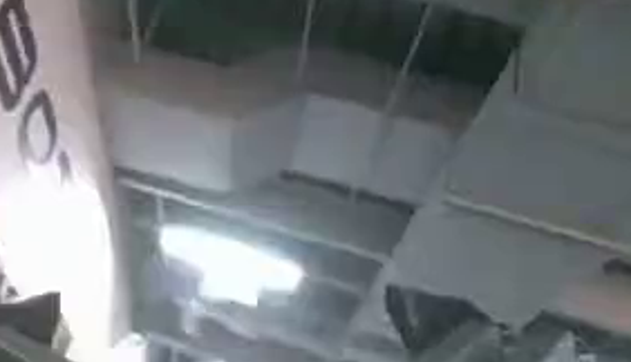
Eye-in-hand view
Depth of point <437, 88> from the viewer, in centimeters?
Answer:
301.1 cm
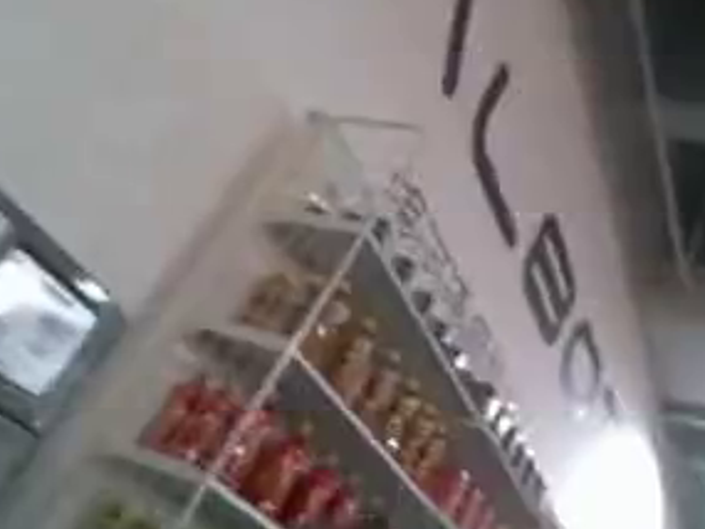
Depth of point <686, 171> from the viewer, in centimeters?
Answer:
292.8 cm
